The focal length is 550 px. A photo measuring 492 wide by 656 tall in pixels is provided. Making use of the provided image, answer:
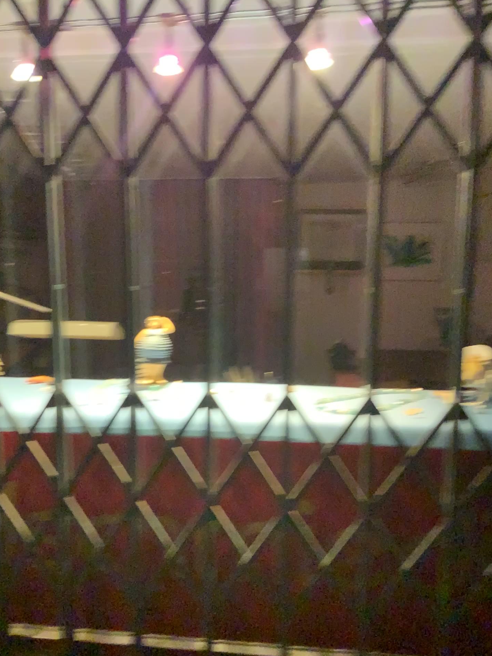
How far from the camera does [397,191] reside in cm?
452

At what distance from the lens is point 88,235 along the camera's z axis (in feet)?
14.0

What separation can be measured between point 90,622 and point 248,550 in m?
0.41

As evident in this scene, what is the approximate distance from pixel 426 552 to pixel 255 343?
342cm

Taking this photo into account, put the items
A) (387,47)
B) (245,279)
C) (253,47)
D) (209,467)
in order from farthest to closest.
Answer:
(245,279) → (253,47) → (387,47) → (209,467)

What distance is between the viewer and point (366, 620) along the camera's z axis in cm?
114

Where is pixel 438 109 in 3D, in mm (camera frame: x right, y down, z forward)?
(846, -958, 2403)

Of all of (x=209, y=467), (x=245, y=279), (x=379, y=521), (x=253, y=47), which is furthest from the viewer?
(x=245, y=279)

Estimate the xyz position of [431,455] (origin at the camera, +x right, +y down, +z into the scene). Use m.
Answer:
(0.37, 0.25, 1.10)

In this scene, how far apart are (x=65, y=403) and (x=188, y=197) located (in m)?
3.31

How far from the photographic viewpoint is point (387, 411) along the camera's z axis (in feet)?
3.80

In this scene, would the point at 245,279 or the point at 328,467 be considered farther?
the point at 245,279

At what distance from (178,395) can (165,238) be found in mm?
3202

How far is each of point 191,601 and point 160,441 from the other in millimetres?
356

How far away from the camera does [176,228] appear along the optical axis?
169 inches

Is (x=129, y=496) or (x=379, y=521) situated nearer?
(x=379, y=521)

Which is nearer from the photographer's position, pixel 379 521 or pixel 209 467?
pixel 379 521

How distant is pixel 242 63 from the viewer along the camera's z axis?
1.73 meters

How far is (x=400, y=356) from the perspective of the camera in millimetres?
3667

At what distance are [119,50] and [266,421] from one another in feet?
2.67

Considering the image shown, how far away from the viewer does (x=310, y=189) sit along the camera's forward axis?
15.1ft

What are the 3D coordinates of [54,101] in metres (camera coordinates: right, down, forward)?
(-0.76, -0.90, 2.18)

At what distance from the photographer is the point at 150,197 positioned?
14.1ft
